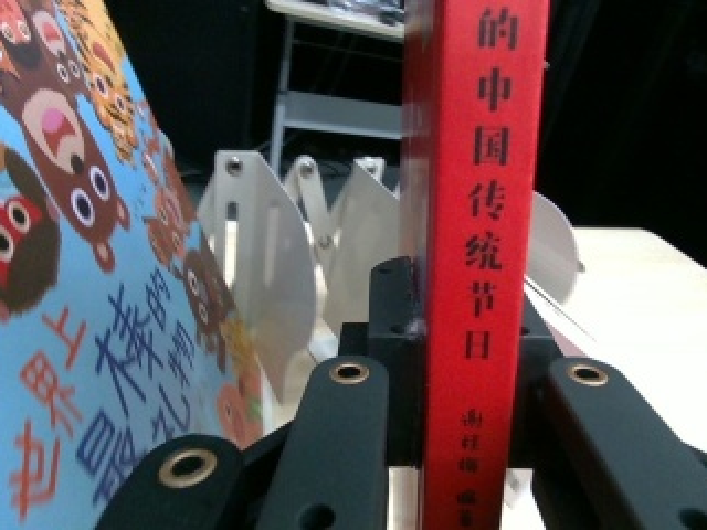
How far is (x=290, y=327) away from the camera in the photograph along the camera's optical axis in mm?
279

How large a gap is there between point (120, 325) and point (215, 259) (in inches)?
5.49

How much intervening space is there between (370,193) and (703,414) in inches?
14.36

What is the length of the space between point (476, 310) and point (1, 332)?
0.102 meters

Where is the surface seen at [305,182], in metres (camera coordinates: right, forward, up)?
(-0.028, 0.294, 0.050)

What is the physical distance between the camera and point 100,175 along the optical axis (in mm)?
171

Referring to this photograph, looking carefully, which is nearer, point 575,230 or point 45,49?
point 45,49

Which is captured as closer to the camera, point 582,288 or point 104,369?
point 104,369

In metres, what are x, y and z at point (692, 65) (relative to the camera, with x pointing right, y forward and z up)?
(1.017, 1.344, 0.601)

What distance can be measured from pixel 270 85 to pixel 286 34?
288 mm

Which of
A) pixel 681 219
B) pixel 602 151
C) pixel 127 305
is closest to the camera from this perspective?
pixel 127 305

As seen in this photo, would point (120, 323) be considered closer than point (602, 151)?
Yes

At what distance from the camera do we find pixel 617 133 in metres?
1.524

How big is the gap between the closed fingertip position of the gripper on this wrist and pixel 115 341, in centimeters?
10.2

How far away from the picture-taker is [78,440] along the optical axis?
0.403ft

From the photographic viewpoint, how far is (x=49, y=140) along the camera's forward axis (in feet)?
0.475

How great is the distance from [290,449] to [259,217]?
23.8 centimetres

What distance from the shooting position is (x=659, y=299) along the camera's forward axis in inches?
21.64

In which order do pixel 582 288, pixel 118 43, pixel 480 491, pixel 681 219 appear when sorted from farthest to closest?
pixel 681 219 > pixel 582 288 > pixel 118 43 > pixel 480 491

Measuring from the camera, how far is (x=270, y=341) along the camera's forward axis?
31.4cm

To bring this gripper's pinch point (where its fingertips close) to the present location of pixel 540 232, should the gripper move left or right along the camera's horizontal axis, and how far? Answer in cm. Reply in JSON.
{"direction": "right", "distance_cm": 8.8}

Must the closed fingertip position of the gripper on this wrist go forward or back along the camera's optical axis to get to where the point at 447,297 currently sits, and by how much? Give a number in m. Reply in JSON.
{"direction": "back", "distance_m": 0.050}

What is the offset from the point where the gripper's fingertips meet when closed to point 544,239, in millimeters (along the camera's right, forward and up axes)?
(90, 153, 22)

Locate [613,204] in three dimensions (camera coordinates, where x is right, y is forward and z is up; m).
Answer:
(0.900, 1.584, 0.211)

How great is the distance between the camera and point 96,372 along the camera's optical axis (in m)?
0.138

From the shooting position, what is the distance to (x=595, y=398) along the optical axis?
6.5 cm

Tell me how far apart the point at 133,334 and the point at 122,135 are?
0.084 metres
